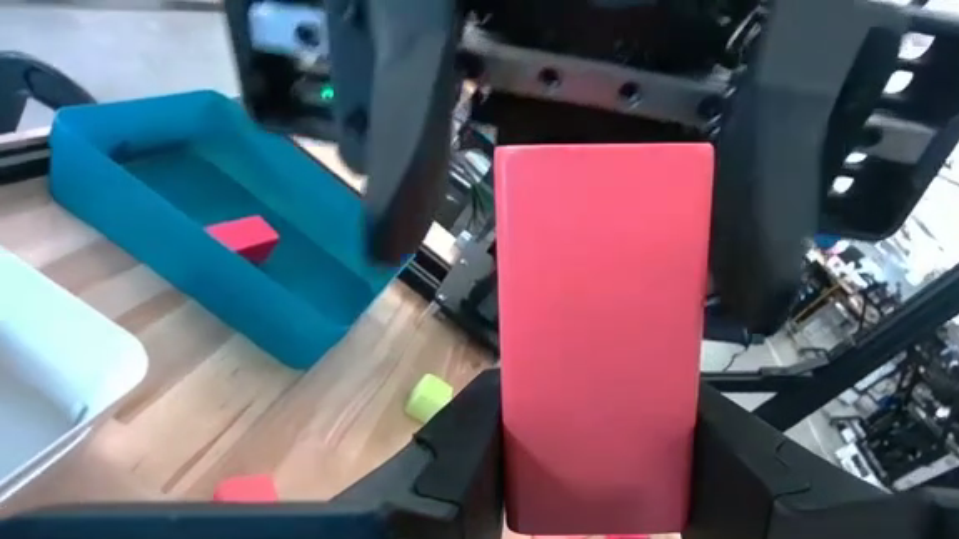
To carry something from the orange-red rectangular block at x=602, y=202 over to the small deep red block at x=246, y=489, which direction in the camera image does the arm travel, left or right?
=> Left.
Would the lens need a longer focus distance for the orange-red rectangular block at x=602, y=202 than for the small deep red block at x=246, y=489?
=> No.
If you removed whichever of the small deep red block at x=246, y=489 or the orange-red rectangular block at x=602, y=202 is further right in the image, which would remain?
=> The small deep red block.
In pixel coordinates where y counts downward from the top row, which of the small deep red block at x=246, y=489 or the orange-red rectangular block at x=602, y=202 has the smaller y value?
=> The orange-red rectangular block.
